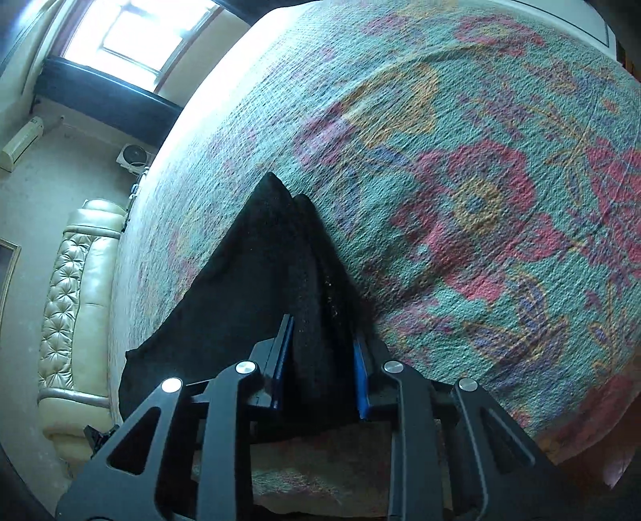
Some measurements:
camera-nearest of the surface at <178, 80> and the surface at <406, 129> - The surface at <406, 129>.
camera range to the surface at <278, 345> - 9 centimetres.
direct distance the surface at <406, 129>–the surface at <278, 345> - 13 centimetres.
